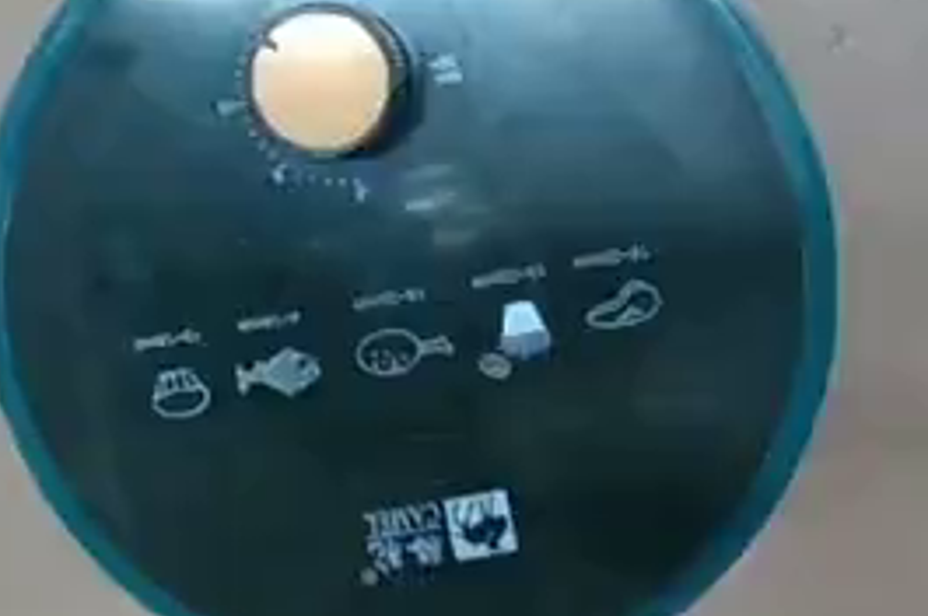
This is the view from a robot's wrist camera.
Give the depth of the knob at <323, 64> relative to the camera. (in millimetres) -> 298 millimetres or so.
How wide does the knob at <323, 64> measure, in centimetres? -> Around 3.3 centimetres across.
